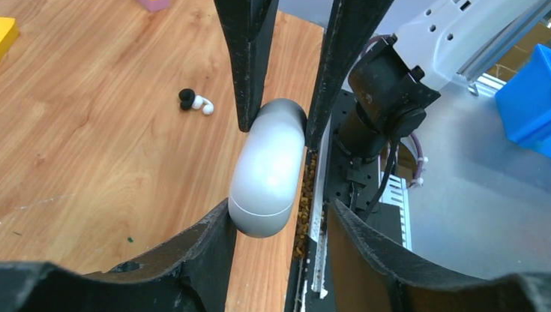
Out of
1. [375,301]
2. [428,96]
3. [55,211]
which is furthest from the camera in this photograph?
[428,96]

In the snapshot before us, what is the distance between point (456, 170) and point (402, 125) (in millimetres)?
215

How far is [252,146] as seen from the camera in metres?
0.119

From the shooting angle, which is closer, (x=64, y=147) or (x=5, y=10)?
(x=64, y=147)

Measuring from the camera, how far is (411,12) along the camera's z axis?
0.596 m

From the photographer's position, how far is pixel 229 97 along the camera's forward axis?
0.431m

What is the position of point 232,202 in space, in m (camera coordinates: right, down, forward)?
(-0.015, 0.016, 0.114)

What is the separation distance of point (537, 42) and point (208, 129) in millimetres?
1778

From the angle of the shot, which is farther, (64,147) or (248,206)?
(64,147)

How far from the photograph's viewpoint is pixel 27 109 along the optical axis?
1.113 feet

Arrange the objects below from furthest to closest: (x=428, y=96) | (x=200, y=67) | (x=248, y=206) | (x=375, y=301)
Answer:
(x=200, y=67) > (x=428, y=96) > (x=248, y=206) > (x=375, y=301)

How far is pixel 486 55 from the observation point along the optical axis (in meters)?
0.610

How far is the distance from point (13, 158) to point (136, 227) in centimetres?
13.1

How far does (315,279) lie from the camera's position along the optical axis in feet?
1.070

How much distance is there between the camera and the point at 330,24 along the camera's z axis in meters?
0.101

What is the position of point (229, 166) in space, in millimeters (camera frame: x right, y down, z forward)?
(-53, 12, 372)

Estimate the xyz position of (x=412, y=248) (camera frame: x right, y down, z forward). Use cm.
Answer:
(16.5, 11.1, 38.0)

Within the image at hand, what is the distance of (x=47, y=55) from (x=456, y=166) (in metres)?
0.571

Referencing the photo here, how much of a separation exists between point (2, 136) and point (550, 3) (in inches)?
30.48

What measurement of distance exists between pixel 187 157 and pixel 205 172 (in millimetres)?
26

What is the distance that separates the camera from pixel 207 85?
433 millimetres

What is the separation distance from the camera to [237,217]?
0.371 ft
